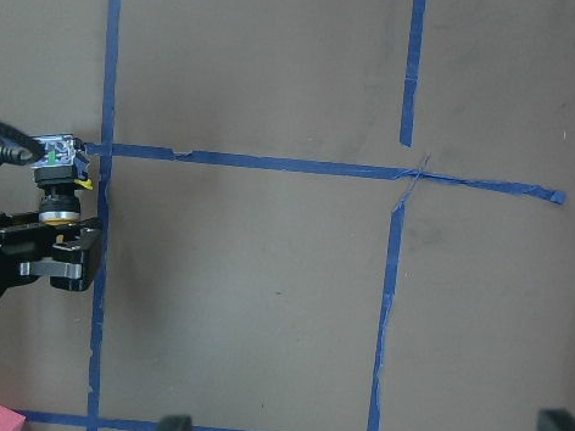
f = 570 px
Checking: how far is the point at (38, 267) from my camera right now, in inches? 14.5 inches
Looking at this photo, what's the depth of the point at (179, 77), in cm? 46.2 centimeters
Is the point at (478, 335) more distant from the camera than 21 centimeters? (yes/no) Yes
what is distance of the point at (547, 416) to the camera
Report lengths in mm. 136 millimeters
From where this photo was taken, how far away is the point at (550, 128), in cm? 44.6 centimeters
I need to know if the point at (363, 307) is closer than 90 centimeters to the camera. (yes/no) Yes
